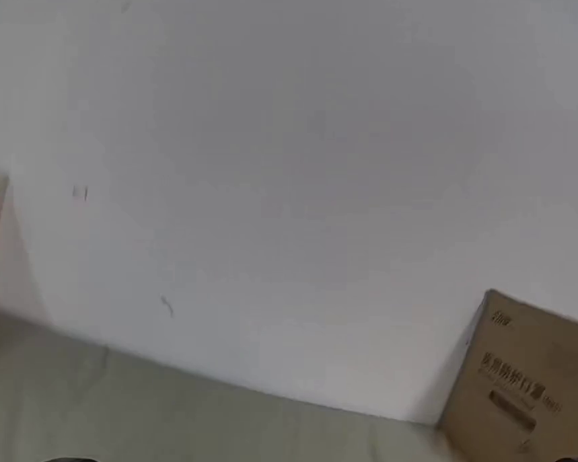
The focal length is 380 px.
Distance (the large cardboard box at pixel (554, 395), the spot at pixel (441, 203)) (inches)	24.2
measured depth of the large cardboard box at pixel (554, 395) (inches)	27.6
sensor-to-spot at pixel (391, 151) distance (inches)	41.2
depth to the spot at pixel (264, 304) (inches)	40.7
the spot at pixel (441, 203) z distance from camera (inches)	41.5
